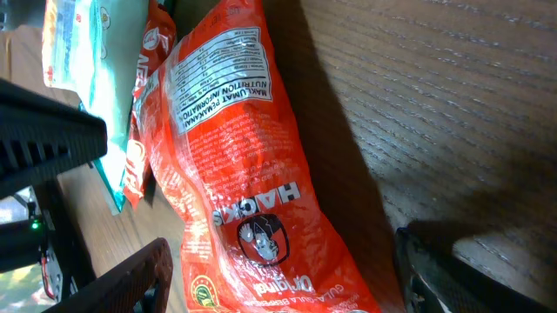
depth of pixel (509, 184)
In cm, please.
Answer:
about 7.6 cm
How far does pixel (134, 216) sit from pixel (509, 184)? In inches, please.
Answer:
about 10.2 in
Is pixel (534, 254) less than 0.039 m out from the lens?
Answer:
no
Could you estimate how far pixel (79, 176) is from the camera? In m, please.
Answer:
about 0.356 m
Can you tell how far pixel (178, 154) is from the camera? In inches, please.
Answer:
about 4.4 in
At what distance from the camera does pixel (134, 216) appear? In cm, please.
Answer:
about 24.7 cm
